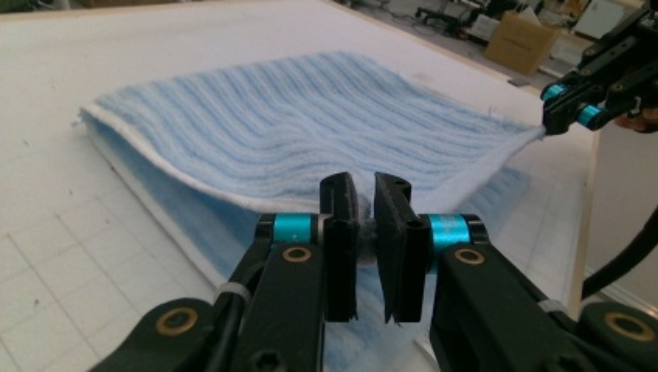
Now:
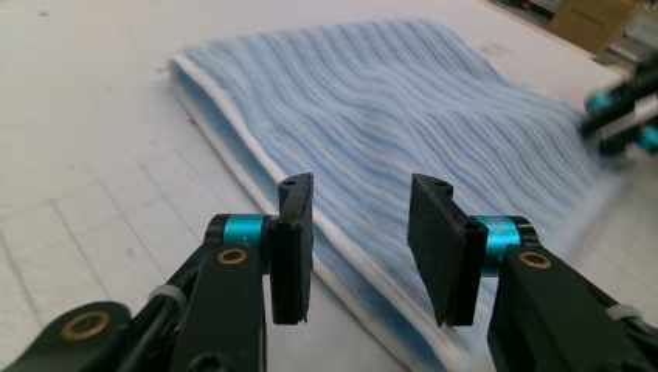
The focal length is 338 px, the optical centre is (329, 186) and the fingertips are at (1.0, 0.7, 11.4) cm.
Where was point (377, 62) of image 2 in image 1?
[293, 91]
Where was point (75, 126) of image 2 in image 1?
out of view
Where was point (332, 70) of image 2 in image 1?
[246, 101]
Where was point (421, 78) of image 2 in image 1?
[334, 103]
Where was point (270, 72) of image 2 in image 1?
[182, 105]
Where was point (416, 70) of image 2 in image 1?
[330, 96]
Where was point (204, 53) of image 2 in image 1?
[113, 97]
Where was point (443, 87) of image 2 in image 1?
[355, 111]
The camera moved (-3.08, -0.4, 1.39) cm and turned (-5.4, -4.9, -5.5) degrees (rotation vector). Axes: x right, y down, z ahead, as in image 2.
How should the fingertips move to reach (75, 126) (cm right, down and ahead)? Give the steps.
Same point in image 1: out of view, so can't triangulate
Estimated depth ≈ 17.9 cm
Right of the camera ≈ -13.6 cm
Down from the camera ≈ -3.2 cm
From the fingertips = (right, down, depth) - fingertips = (-13.6, -3.2, 17.9) - (1.0, 0.7, 11.4) = (-14.6, -3.9, 6.5) cm
Would the fingertips close on that exact spot? no
